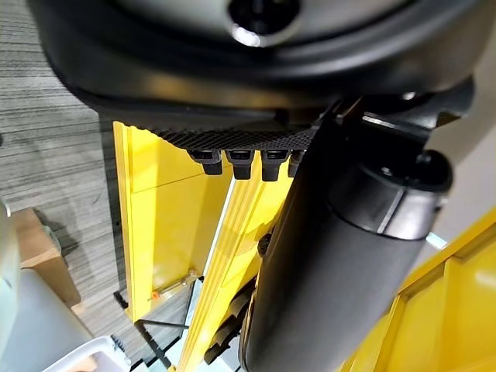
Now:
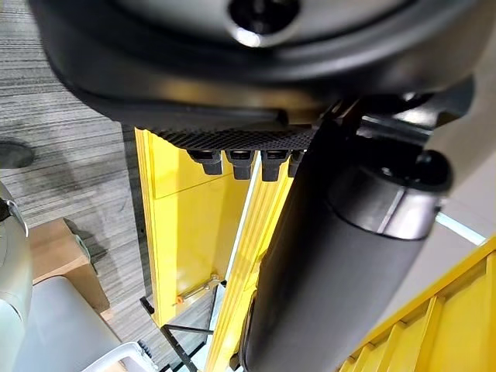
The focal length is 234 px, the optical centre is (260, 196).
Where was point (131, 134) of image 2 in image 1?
[109, 124]
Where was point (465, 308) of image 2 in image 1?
[424, 307]
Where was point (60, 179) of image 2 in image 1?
[31, 167]
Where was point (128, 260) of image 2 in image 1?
[101, 253]
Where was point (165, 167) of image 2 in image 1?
[144, 161]
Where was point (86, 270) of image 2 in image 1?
[56, 263]
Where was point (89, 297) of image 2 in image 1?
[59, 291]
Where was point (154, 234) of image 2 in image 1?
[130, 228]
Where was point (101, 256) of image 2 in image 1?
[72, 248]
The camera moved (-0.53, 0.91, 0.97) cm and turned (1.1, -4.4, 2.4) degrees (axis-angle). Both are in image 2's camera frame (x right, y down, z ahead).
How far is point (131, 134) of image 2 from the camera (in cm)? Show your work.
Match in image 1: (109, 124)
Lens distortion: small
Corrected for the turn = (109, 124) rotated by (-1.1, 4.4, -2.4) degrees = (131, 138)
Parallax in y = 138 - 134 = 4 px, too small to triangulate
Depth: about 75.4 cm
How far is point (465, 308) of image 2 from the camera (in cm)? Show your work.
Match in image 1: (424, 307)
Lens distortion: small
Corrected for the turn = (424, 307) rotated by (-1.1, 4.4, -2.4) degrees = (459, 312)
Parallax in x = 459 - 465 = -6 px, too small to triangulate
Depth: about 40.4 cm
